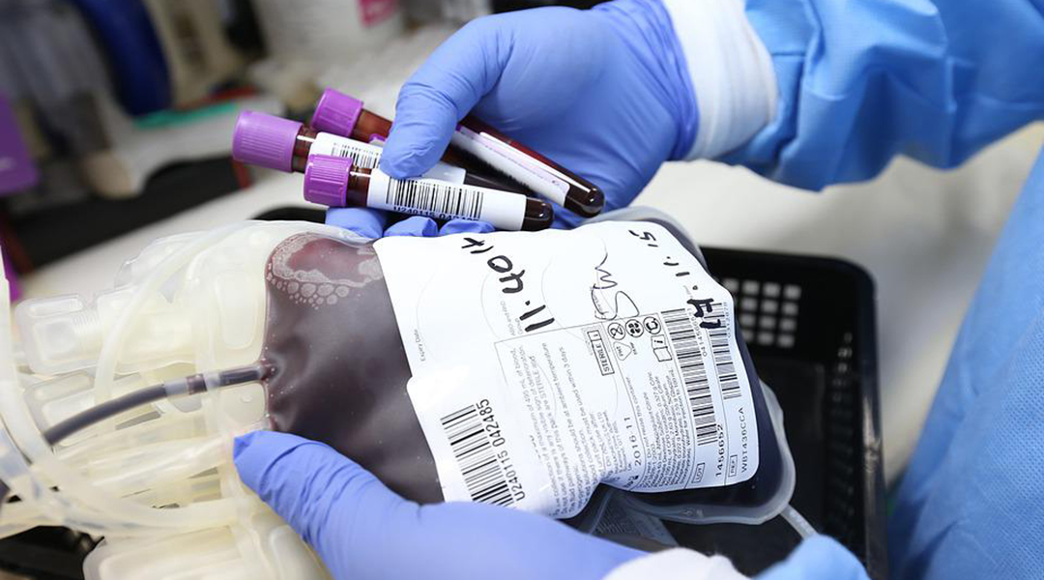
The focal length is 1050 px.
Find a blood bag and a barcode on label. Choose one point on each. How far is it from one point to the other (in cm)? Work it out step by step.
Blood bag: at (526, 371), depth ~ 29.7 cm
Barcode on label: at (692, 372), depth ~ 30.9 cm
Difference across the image ~ 4.9 cm
Depth difference = 30.9 - 29.7 = 1.2 cm
Straight-line distance = sqrt(difference across the image**2 + depth difference**2) = sqrt(4.9**2 + 1.2**2) = 5.0 cm
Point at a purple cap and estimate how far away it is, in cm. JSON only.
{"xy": [264, 140], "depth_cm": 35.9}
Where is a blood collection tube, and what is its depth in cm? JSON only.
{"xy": [470, 152], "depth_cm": 37.6}
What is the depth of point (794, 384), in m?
0.490
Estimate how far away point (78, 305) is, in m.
0.311
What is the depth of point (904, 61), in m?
0.412
